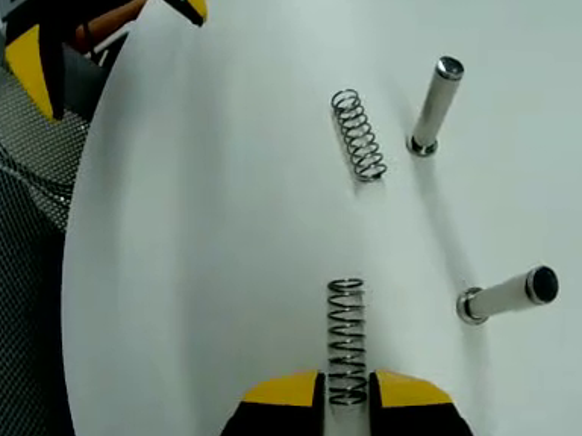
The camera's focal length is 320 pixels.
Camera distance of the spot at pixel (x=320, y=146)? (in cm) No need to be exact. About 16 cm.
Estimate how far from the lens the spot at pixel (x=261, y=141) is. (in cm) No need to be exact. Roughly 17 cm.
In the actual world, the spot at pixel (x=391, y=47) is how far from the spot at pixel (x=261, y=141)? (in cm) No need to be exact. I'd say 11 cm.
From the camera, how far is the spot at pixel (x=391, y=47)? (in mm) About 187 mm.
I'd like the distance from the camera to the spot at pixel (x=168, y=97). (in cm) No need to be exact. Somewhere near 20 cm.
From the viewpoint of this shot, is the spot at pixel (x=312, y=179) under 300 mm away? Yes.
